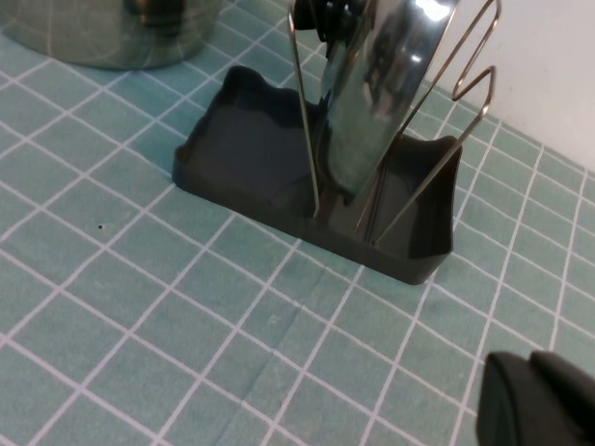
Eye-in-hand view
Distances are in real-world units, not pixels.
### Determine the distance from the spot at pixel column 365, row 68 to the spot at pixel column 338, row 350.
17.9 cm

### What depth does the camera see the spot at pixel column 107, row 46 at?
45.5 cm

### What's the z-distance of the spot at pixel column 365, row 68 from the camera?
30.7 cm

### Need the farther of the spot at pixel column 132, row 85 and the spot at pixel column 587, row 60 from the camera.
The spot at pixel column 587, row 60

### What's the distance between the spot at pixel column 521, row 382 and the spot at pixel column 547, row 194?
49.6 cm

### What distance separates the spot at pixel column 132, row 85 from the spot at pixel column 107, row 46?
3.3 cm

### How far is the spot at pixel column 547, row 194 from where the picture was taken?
55.3 cm

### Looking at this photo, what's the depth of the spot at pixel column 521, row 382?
10.0 cm

